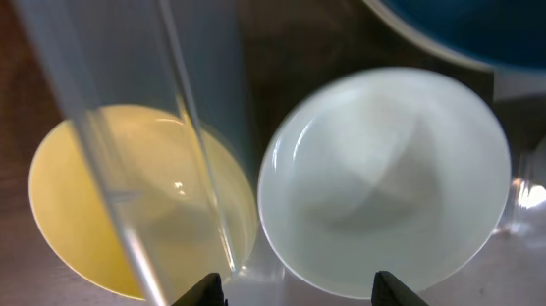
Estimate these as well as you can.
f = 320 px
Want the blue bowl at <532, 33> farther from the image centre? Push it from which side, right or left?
left
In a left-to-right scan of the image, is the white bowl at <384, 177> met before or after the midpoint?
after
